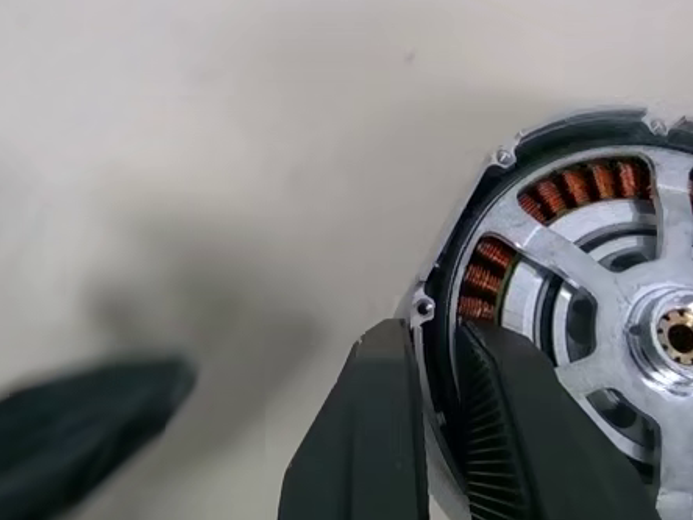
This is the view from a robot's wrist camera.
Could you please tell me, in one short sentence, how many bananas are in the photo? There are no bananas in the photo.
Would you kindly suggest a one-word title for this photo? Motor
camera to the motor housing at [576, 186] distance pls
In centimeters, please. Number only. 10.8
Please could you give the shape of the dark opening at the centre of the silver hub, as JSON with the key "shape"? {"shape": "round"}
